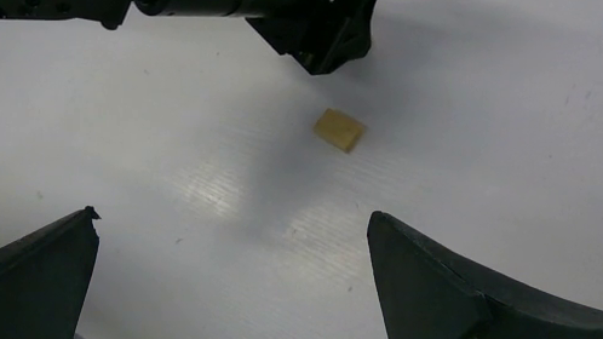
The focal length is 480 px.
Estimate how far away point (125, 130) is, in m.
0.455
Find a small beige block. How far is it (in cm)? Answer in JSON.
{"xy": [337, 128], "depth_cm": 37.1}
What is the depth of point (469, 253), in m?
0.322
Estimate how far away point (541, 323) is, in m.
0.063
